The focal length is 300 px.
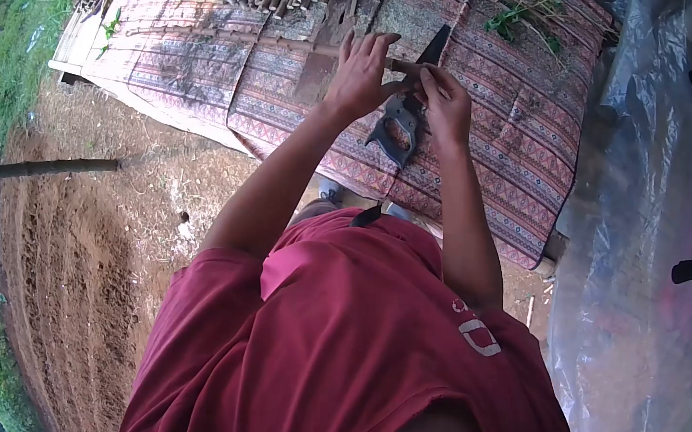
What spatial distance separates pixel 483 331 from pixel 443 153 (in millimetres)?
248

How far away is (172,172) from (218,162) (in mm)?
344

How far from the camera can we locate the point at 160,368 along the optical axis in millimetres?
177

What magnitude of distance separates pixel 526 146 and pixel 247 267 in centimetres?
64.9

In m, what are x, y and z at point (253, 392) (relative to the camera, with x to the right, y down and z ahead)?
(-0.060, 0.118, 0.164)

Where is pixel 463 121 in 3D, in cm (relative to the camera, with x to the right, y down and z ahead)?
(16.8, -13.5, 38.3)

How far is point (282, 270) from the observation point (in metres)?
0.436

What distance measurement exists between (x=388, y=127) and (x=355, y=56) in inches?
10.35

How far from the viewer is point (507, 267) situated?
1.293 m

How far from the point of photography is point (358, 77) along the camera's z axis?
378mm

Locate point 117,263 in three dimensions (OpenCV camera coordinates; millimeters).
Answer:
(-1637, 324, 1641)

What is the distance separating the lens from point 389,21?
594 millimetres

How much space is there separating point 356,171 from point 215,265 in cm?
44.1

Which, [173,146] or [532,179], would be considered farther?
[173,146]

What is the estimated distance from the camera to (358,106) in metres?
0.384

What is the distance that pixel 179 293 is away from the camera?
0.261m

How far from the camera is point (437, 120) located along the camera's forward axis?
1.286ft

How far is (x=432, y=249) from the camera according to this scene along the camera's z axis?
49.5 centimetres

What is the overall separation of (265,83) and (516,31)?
658 millimetres
